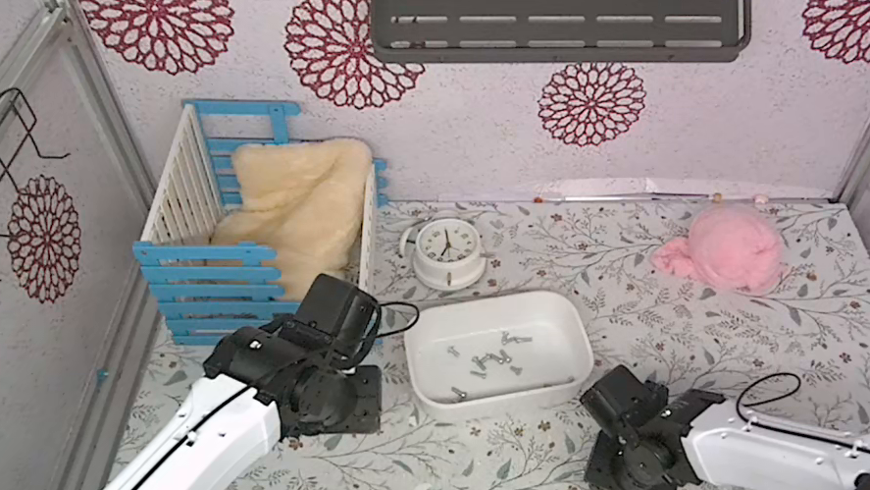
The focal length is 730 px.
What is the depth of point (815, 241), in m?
1.19
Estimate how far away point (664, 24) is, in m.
0.95
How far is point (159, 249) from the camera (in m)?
0.90
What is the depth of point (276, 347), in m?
0.57
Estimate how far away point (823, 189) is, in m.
1.28
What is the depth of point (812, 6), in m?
1.02
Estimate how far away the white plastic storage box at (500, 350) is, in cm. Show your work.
Physical size ≈ 26.6 cm
Edges: (407, 366), (593, 335)
Apparent size = sqrt((593 - 407)^2 + (366 - 335)^2) = 189 px
Depth = focal length * physical size / apparent size = 730 * 26.6 / 189 = 102.7 cm
